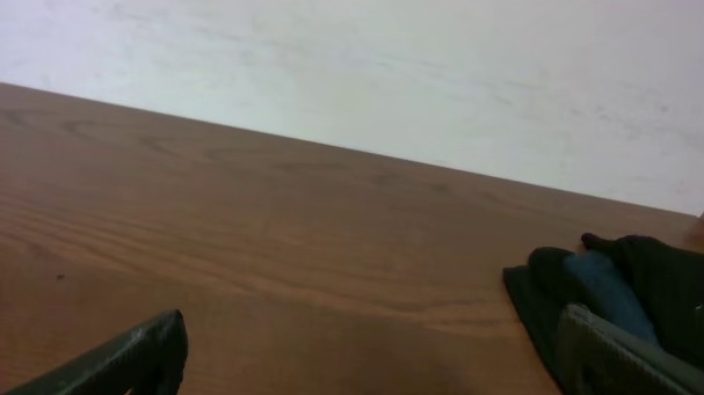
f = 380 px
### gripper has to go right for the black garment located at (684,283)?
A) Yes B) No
A)

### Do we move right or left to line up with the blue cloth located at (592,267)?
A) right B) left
A)

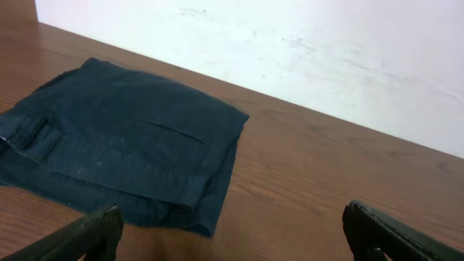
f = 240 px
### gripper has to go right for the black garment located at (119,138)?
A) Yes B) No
B)

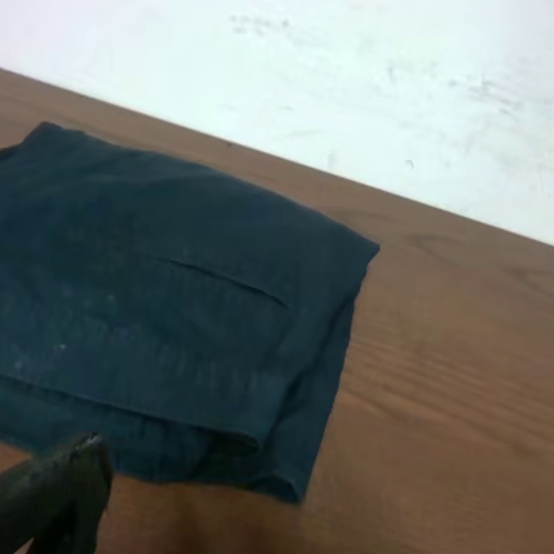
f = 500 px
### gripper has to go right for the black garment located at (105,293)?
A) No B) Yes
A)

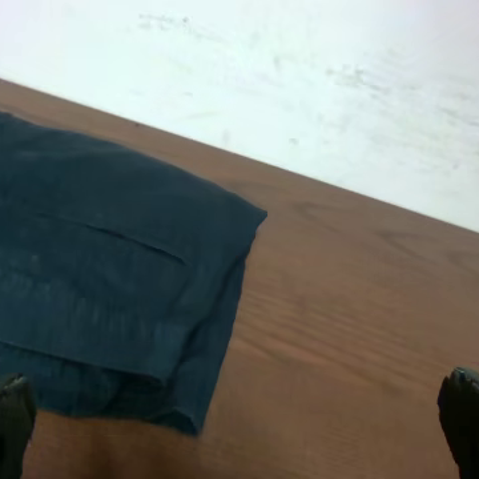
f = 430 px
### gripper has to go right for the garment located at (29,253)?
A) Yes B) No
B)

